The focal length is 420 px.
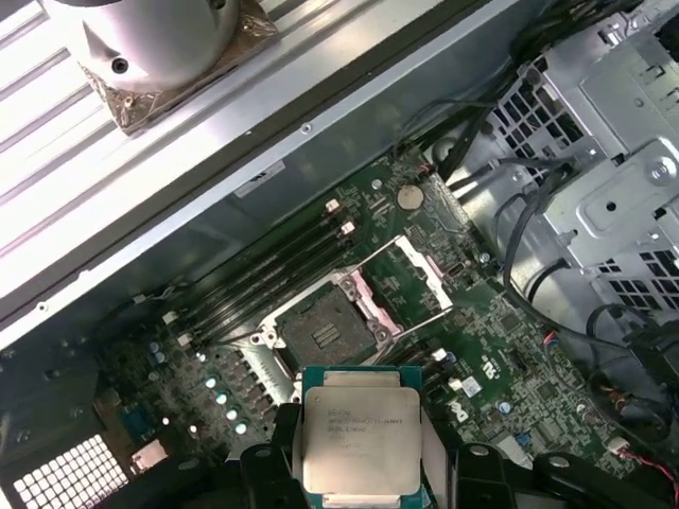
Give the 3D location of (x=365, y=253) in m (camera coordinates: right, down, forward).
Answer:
(0.022, -0.004, 0.328)

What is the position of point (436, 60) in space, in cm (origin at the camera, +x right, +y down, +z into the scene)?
(4.8, -9.6, 20.3)

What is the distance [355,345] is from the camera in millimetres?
319

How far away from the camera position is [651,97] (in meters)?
0.248

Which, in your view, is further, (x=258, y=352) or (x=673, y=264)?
(x=258, y=352)

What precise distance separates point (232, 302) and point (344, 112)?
19.2 cm

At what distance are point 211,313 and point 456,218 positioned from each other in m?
0.204

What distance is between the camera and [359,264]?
0.324 metres

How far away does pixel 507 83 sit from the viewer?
0.305 meters

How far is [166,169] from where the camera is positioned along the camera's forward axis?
14.16 inches

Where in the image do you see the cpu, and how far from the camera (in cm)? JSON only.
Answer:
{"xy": [360, 439], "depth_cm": 15.3}

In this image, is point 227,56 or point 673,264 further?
point 227,56

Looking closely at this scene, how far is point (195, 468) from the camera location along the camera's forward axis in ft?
0.340

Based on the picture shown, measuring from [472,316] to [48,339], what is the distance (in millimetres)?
284

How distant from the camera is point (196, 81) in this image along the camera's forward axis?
1.159ft

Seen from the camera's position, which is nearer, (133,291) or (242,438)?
(133,291)

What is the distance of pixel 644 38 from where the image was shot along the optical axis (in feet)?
0.819

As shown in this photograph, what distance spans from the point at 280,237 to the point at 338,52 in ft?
0.558
